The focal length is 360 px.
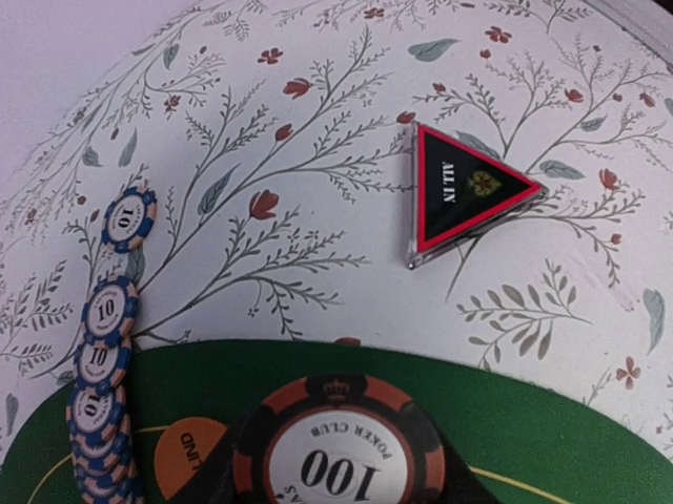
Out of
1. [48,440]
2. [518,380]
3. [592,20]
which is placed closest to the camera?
[518,380]

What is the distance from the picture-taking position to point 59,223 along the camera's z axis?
192 millimetres

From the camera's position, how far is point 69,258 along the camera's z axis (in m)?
0.178

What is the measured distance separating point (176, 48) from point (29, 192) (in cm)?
16.5

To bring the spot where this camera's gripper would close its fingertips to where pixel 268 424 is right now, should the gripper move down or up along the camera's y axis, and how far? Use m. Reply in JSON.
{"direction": "up", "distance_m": 0.019}

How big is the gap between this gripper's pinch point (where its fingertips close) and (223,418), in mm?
60

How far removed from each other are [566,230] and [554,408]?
73 mm

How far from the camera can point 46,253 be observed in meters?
0.186

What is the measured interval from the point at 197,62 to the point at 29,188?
17.2 cm

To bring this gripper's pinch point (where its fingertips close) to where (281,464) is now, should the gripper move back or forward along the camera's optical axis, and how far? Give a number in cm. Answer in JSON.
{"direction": "back", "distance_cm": 3.8}

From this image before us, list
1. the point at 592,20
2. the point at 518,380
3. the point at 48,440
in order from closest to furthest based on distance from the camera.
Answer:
the point at 518,380 < the point at 48,440 < the point at 592,20

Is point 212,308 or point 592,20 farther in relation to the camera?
point 592,20

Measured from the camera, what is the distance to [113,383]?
13.3cm

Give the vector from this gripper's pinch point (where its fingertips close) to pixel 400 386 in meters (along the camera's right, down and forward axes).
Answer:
(0.024, -0.001, 0.028)

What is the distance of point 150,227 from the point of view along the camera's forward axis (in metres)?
0.171

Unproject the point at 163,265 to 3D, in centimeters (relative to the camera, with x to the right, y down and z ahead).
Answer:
(-8.3, 0.9, 16.2)

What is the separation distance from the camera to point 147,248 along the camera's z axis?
167mm

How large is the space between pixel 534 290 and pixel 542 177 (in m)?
0.052

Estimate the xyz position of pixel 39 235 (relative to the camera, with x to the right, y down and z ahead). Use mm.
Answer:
(-206, -8, 194)

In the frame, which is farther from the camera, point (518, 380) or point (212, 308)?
point (212, 308)

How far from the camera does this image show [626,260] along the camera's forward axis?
0.119m

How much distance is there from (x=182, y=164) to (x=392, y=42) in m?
0.139

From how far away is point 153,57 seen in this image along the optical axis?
235 mm

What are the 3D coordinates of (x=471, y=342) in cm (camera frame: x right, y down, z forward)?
(5.1, 3.6, 12.3)

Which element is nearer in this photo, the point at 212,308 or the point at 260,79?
the point at 212,308

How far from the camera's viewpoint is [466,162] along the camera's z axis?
138mm

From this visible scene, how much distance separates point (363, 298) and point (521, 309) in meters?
0.062
